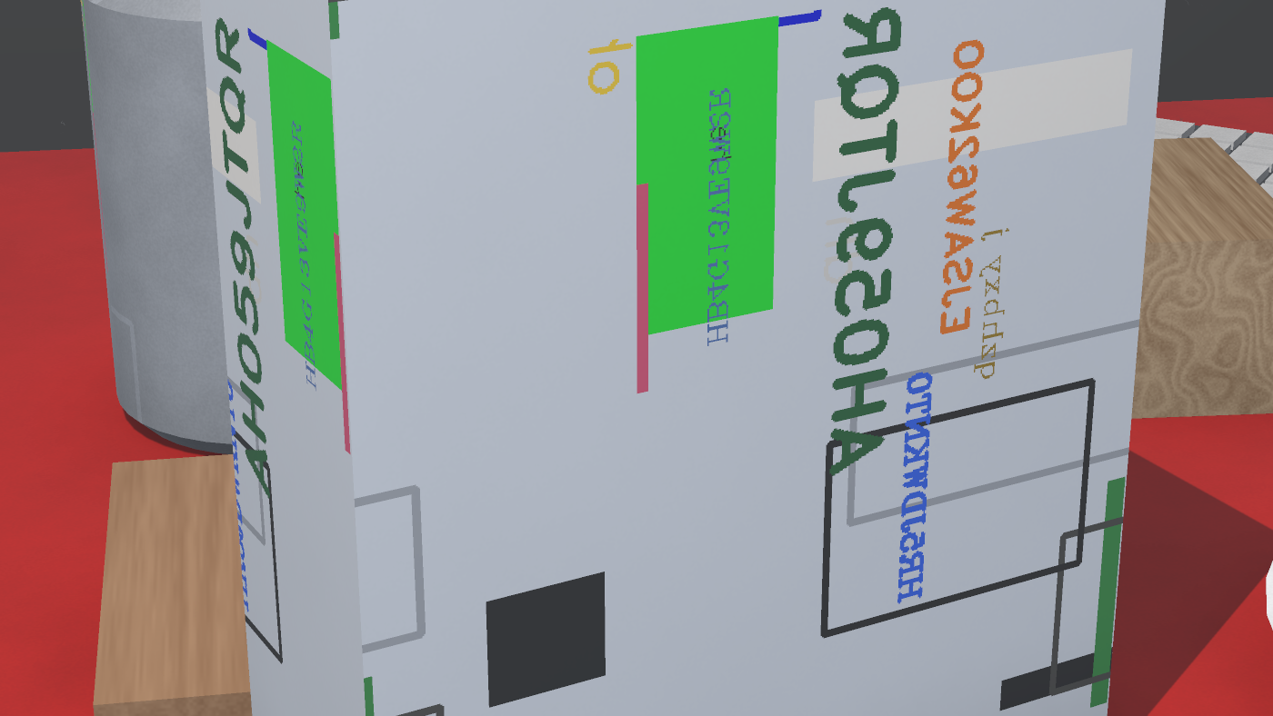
The distance between the camera and the spot at (1093, 187) comes out to 45.3 cm.
The block located at (173, 592) lies at roughly 51.5 cm from the camera.
The spot at (540, 401) has a depth from the camera of 40.8 cm.
Measured from the camera, the spot at (1206, 161) is 72.5 cm away.
The z-distance from the camera to the spot at (511, 626) is 42.1 cm.
